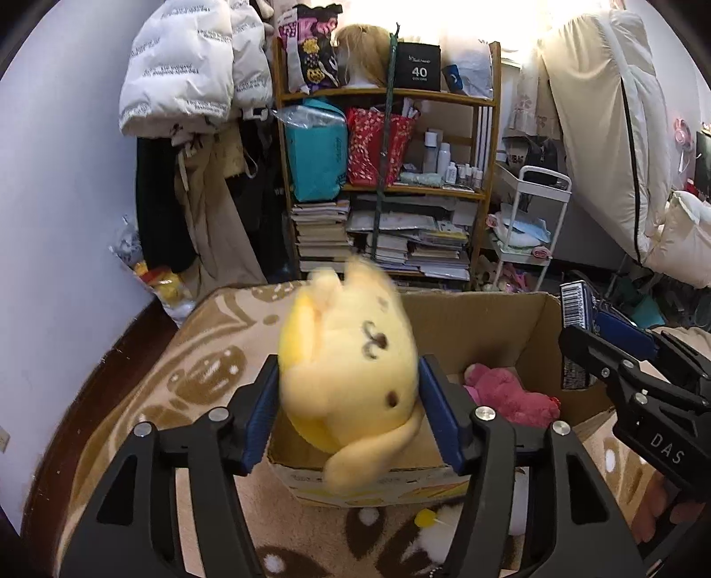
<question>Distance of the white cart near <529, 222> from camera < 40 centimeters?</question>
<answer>No</answer>
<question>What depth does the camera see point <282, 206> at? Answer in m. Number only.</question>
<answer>0.951</answer>
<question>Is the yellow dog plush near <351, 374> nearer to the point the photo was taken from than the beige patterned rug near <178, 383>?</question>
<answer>Yes</answer>
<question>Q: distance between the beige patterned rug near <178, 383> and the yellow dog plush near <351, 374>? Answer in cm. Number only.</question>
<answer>30.7</answer>
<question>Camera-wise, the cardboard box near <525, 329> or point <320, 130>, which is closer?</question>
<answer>cardboard box near <525, 329></answer>
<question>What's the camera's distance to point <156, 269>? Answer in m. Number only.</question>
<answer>0.764</answer>
